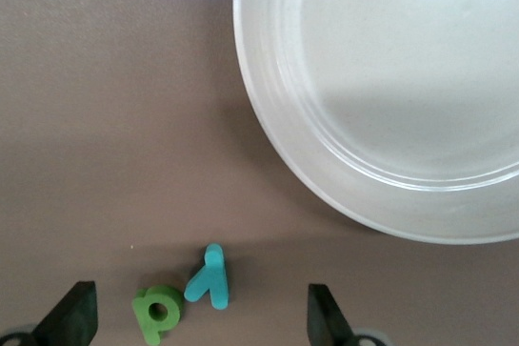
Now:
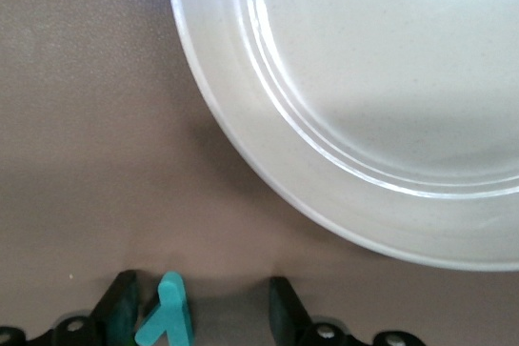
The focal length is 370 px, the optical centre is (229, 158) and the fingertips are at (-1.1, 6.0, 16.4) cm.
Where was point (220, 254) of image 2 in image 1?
[243, 225]
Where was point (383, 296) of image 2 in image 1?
[376, 264]
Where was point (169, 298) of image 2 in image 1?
[212, 262]
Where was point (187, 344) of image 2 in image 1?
[225, 299]
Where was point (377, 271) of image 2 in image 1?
[373, 244]
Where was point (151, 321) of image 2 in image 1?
[197, 281]
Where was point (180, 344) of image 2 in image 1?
[220, 299]
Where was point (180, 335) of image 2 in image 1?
[220, 292]
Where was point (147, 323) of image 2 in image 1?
[193, 283]
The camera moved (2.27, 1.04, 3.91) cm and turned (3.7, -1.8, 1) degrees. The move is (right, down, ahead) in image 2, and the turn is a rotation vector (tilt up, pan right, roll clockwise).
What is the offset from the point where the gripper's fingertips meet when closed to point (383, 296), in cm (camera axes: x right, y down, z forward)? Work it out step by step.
Same point in image 1: (376, 264)
Lens distortion: small
Corrected for the turn = (376, 264) rotated by (-3.7, 1.8, -1) degrees = (395, 289)
Parallax in x = 395 − 383 = 12 px
Pixels from centre = 395 − 229 = 166 px
Depth = (focal length × move right − pixels from centre × move ahead) ÷ parallax = (370 × 2.27 − 166 × 3.91) ÷ 12 = (839.9 − 649.06) ÷ 12 = 190.84 ÷ 12 = 15.9 cm
Right of the camera = (x − centre x) × depth ÷ focal length = (383 − 229) × 15.9 ÷ 370 = 6.6 cm
Down from the camera = (y − centre y) × depth ÷ focal length = (296 − 158) × 15.9 ÷ 370 = 5.9 cm
Offset = (right, down, depth) − fingertips = (6.6, 5.9, 15.9) − (-1.1, 6.0, 16.4) = (7.7, -0.1, -0.5) cm
Would the fingertips close on that exact spot? no
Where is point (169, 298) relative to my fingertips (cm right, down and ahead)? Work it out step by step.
Same point in image 1: (212, 262)
Lens distortion: small
Corrected for the turn = (212, 262) rotated by (-3.7, 1.8, -1) degrees = (225, 288)
Parallax in x = 225 − 169 = 56 px
Pixels from centre = 225 − 229 = -4 px
Depth = (focal length × move right − pixels from centre × move ahead) ÷ parallax = (370 × 2.27 − (-4) × 3.91) ÷ 56 = (839.9 − (-15.64)) ÷ 56 = 855.54 ÷ 56 = 15.3 cm
Right of the camera = (x − centre x) × depth ÷ focal length = (169 − 229) × 15.3 ÷ 370 = -2.5 cm
Down from the camera = (y − centre y) × depth ÷ focal length = (298 − 158) × 15.3 ÷ 370 = 5.8 cm
Offset = (right, down, depth) − fingertips = (-2.5, 5.8, 15.3) − (-1.1, 6.0, 16.4) = (-1.4, -0.2, -1.1) cm
Would the fingertips close on that exact spot? yes
